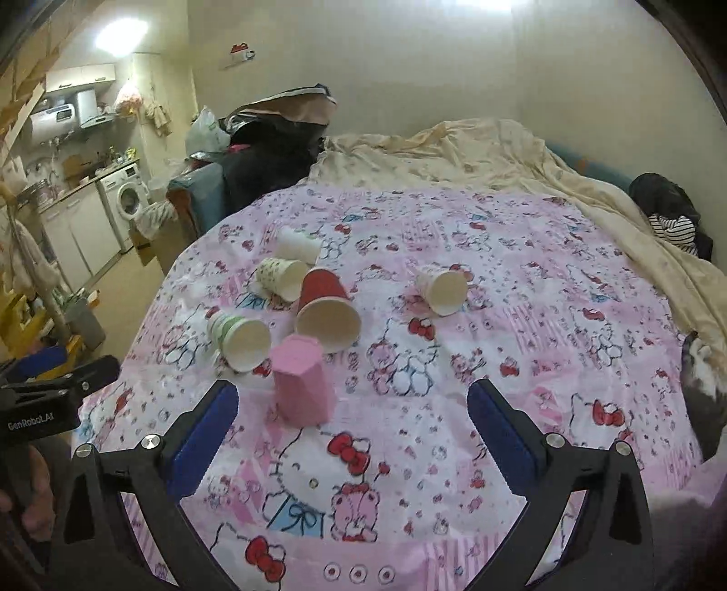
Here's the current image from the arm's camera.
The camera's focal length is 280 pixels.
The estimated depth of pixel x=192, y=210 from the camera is 55.4 centimeters.
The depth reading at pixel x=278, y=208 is 69.9 centimeters.
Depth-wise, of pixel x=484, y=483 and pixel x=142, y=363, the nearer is pixel x=484, y=483.
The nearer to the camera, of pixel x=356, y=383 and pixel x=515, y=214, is pixel x=356, y=383.
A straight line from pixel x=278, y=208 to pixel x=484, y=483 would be 72.6 centimeters long.
